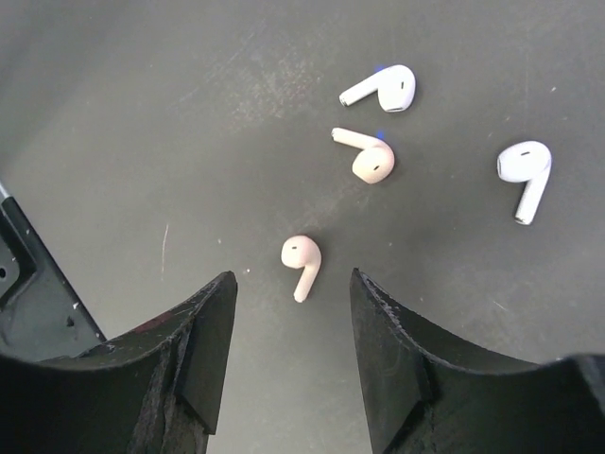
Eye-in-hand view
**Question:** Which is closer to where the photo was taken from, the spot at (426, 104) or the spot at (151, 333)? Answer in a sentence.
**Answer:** That would be the spot at (151, 333).

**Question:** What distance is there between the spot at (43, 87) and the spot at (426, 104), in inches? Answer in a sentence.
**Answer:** It comes to 8.6 inches.

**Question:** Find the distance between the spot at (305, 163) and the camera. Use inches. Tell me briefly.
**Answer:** Looks like 6.9 inches.

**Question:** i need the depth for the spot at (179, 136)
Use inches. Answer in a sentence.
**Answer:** The spot at (179, 136) sits about 7.6 inches away.

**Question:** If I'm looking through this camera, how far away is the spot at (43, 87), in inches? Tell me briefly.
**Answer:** 8.6 inches, roughly.

